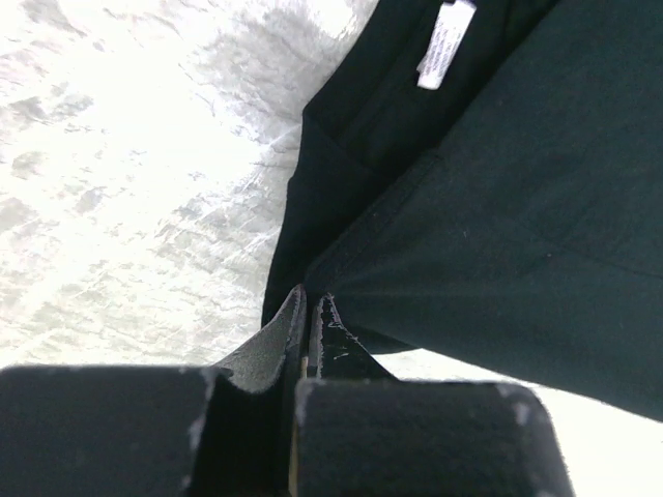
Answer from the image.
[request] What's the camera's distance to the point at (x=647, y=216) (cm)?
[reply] 18.3
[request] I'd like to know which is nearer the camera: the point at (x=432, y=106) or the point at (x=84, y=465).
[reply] point at (x=84, y=465)
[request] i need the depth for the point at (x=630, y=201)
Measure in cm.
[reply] 17.9
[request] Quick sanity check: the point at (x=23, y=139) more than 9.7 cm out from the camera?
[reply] yes
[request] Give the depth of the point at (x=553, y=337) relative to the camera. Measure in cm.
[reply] 21.2
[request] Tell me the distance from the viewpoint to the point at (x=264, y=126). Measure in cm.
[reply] 18.3
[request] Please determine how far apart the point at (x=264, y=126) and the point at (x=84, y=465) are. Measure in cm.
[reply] 17.0
